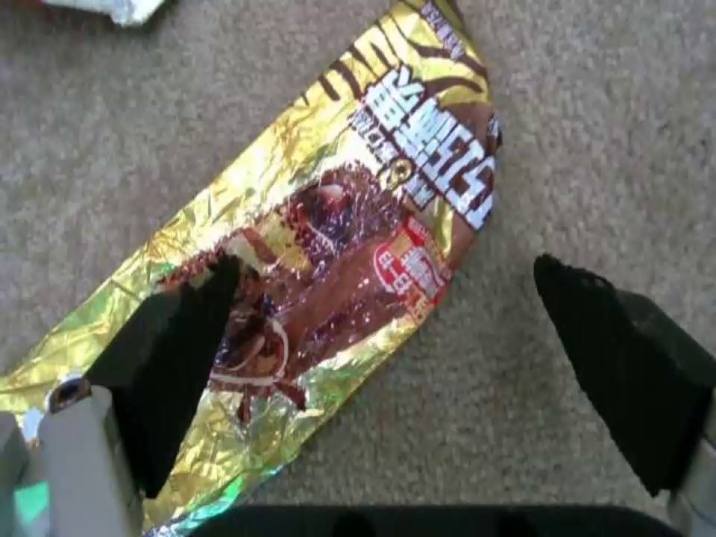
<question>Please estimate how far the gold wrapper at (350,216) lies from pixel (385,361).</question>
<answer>0.038 m.</answer>
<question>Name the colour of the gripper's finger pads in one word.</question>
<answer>Black</answer>
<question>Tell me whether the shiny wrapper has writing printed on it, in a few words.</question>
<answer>Yes, it has writing.</answer>
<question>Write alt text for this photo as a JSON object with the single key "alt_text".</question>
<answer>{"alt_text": "A shiny gold and brown snack wrapper with white lettering lies on a grey-brown surface between two black gripper fingers."}</answer>
